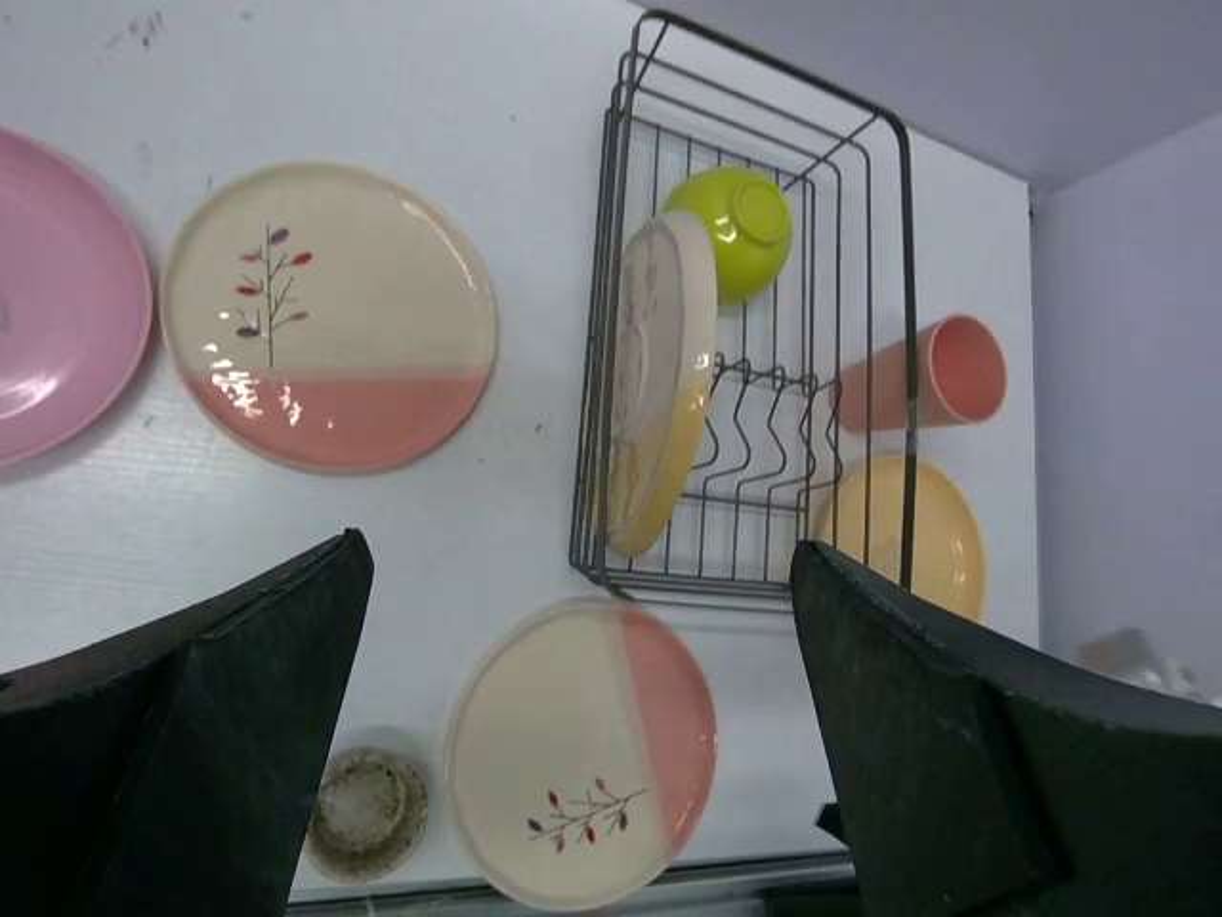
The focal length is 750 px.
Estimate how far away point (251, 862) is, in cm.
10.1
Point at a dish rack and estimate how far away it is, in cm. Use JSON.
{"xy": [701, 100], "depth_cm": 65.9}
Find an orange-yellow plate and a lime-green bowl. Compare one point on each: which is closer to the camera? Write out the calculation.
Orange-yellow plate: at (948, 553), depth: about 71.0 cm
Lime-green bowl: at (739, 205), depth: about 56.7 cm
Depths: 56.7 < 71.0
Closer to the camera: lime-green bowl
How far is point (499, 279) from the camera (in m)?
0.557
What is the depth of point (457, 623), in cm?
51.3
